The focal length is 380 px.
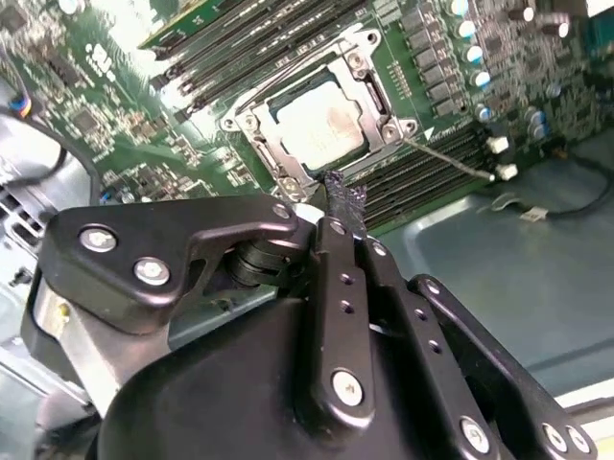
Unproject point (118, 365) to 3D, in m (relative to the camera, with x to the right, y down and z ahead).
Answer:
(-0.032, 0.024, 0.065)

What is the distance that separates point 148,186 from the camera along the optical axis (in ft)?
0.814

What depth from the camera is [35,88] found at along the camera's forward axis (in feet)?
0.710

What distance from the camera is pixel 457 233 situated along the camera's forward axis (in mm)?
240

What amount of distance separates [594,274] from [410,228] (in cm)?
11.1

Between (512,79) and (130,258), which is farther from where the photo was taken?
(512,79)

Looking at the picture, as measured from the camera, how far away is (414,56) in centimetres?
20.7

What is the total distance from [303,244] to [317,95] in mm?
126

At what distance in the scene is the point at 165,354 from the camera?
7.0cm

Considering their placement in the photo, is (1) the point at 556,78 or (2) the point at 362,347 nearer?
(2) the point at 362,347

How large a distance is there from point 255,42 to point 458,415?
197 mm

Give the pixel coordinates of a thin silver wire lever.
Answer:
(449, 159)

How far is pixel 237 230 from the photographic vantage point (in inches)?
3.77

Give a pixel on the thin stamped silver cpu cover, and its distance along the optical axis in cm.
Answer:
(383,96), 21.4 cm

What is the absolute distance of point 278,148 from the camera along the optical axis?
0.751 feet

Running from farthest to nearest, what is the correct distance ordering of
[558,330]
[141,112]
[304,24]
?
[141,112] → [304,24] → [558,330]

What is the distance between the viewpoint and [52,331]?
74mm

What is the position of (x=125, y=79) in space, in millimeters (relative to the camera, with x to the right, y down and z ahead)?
(-102, -85, 214)

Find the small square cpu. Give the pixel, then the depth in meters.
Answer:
(321, 126), 0.221 meters

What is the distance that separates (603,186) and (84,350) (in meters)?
0.243
